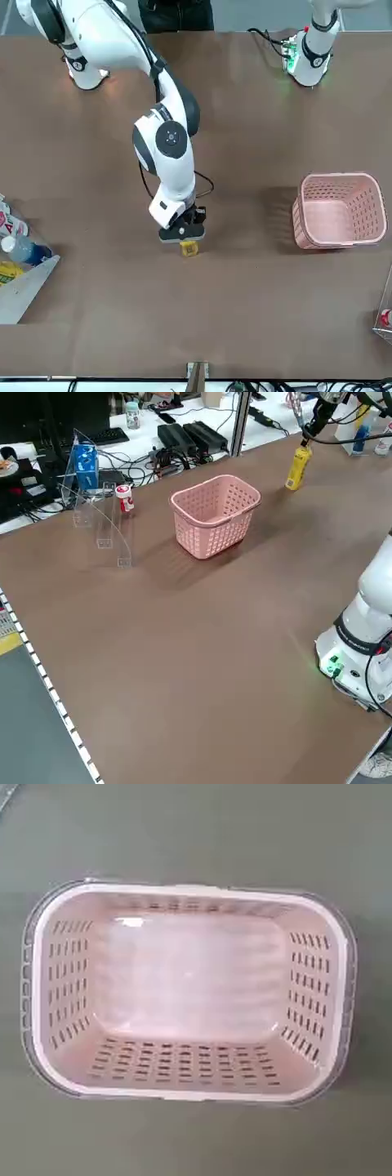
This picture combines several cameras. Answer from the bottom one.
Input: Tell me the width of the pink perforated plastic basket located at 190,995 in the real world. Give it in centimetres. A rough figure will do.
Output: Roughly 20cm
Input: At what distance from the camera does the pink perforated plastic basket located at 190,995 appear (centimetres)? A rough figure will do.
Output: Roughly 68cm
